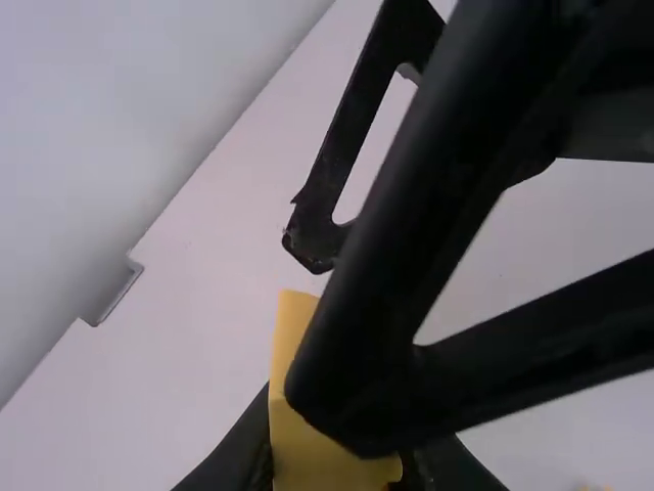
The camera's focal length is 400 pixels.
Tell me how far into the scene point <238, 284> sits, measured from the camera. ~0.324 m.
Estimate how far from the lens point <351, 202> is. ~0.337 m.
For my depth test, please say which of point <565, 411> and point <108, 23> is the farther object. Point <108, 23>.
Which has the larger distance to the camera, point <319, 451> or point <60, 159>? Point <60, 159>.
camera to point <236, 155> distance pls ~0.413 m.
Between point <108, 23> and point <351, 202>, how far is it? ~0.246 m.
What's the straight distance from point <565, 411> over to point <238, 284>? ~0.239 m.
